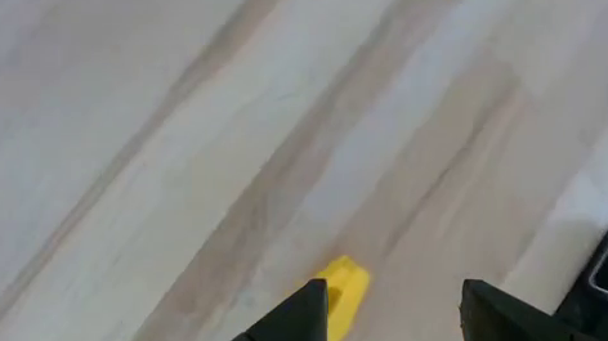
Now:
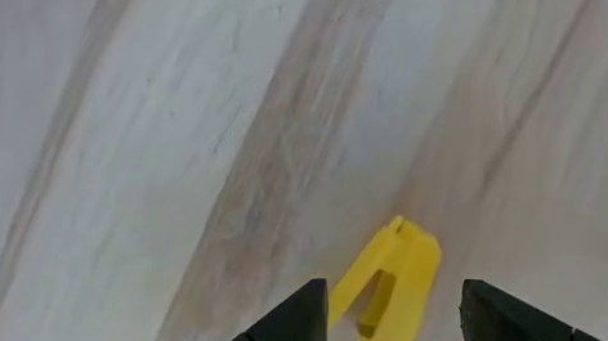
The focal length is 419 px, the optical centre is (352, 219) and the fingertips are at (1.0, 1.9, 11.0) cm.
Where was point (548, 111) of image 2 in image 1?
[434, 205]
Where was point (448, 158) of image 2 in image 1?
[372, 224]
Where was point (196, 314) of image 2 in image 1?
[183, 304]
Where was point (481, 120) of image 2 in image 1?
[394, 205]
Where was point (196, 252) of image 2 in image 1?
[194, 260]
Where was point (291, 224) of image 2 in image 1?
[264, 251]
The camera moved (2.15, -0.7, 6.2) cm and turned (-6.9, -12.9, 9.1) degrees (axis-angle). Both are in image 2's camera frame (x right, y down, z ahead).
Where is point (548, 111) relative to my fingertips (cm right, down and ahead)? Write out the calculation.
Same point in image 1: (434, 205)
Lens distortion: small, but the shift is too small to rely on once the turn is undone
Depth ≈ 12.4 cm
Right of the camera = (x - centre x) * depth / focal length = (548 - 352) * 12.4 / 419 = 5.8 cm
Down from the camera = (y - centre y) * depth / focal length = (111 - 219) * 12.4 / 419 = -3.2 cm
Offset = (right, down, depth) - fingertips = (5.8, -3.2, 12.4) - (1.0, 1.9, 11.0) = (4.8, -5.1, 1.4) cm
Would the fingertips close on that exact spot? no
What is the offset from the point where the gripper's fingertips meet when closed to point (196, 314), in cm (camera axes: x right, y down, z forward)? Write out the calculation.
Same point in image 1: (183, 304)
Lens distortion: small
Corrected for the turn = (183, 304) rotated by (6.9, 12.9, -9.1) degrees = (297, 266)
Parallax in x = 297 - 196 = 101 px
Pixels from centre = 297 - 352 = -55 px
Depth = (focal length * move right - pixels from centre * move ahead) / parallax = (419 * 2.15 - (-55) * 6.2) / 101 = (900.85 - (-341)) / 101 = 1241.85 / 101 = 12.3 cm
Right of the camera = (x - centre x) * depth / focal length = (196 - 352) * 12.3 / 419 = -4.6 cm
Down from the camera = (y - centre y) * depth / focal length = (314 - 219) * 12.3 / 419 = 2.8 cm
Offset = (right, down, depth) - fingertips = (-4.6, 2.8, 12.3) - (1.0, 1.9, 11.0) = (-5.6, 0.9, 1.3) cm
Would the fingertips close on that exact spot? no
